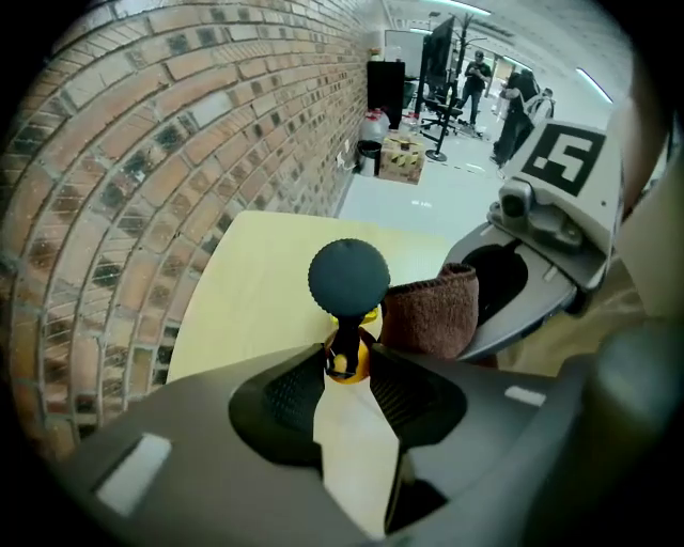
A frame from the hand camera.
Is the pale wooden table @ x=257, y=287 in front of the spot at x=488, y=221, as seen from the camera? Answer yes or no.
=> No.
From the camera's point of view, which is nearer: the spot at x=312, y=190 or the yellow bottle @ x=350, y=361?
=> yellow bottle @ x=350, y=361
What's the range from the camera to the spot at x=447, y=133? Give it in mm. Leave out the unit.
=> 2045
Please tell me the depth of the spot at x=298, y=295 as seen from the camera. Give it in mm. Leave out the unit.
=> 281
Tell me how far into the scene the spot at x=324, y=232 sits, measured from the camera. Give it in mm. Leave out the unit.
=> 335
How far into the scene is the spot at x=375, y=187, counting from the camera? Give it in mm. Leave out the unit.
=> 1438
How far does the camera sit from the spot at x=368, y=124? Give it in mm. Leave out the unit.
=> 1288
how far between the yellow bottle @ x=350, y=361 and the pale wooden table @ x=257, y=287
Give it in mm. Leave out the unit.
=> 271
